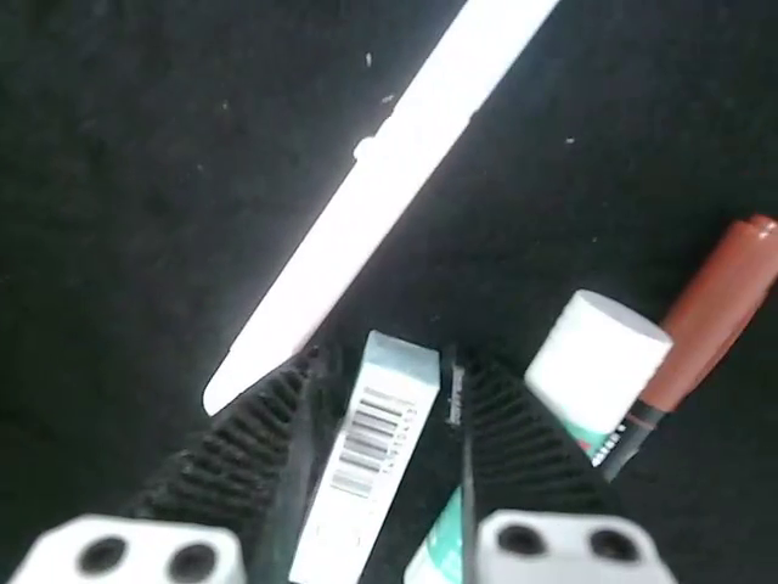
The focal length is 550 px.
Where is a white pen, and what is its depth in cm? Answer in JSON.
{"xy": [389, 184], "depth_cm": 10.8}
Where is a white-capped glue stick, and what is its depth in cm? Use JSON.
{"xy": [595, 355], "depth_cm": 10.0}
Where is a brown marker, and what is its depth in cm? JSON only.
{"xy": [711, 298], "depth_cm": 10.5}
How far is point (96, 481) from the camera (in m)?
0.135
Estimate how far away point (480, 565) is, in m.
0.073
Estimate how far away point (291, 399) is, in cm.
10.9
